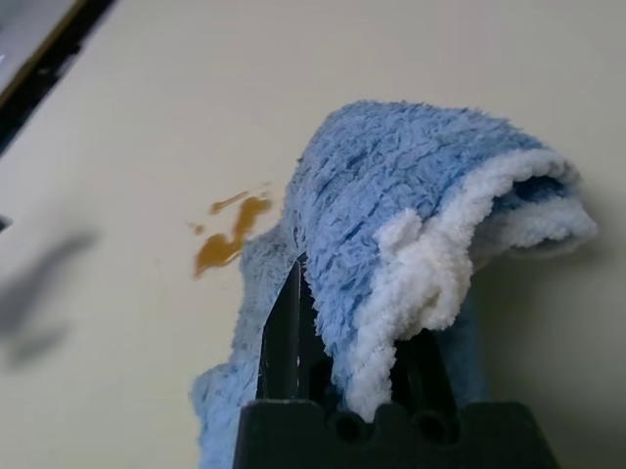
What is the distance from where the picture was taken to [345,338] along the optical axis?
75 mm

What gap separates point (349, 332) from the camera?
0.247 ft

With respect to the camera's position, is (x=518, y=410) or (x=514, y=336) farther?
(x=514, y=336)

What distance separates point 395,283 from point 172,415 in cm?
15.4

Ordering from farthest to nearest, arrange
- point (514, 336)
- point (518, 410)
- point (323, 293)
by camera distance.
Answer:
point (514, 336)
point (323, 293)
point (518, 410)

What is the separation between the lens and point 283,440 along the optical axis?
0.187 ft

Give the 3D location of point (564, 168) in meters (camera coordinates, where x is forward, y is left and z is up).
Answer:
(0.094, -0.063, 0.016)

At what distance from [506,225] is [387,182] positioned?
3.4cm

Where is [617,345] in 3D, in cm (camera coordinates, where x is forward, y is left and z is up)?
(10.4, -8.5, -3.0)

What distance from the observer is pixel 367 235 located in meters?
0.08

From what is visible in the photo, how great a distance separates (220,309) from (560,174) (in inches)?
6.26

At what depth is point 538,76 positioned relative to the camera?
158 mm

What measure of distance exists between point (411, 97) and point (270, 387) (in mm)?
166

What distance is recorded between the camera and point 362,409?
6.9 cm

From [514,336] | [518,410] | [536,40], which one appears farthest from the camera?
[536,40]

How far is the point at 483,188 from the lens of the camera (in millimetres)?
82

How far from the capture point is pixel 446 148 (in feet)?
0.29

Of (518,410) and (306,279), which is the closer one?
(518,410)

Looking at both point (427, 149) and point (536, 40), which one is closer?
point (427, 149)

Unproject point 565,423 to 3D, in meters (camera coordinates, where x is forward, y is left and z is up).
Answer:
(0.103, -0.070, -0.051)

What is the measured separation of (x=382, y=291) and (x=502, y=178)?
37 mm

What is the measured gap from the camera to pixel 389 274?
7.7 centimetres

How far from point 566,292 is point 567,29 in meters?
0.12
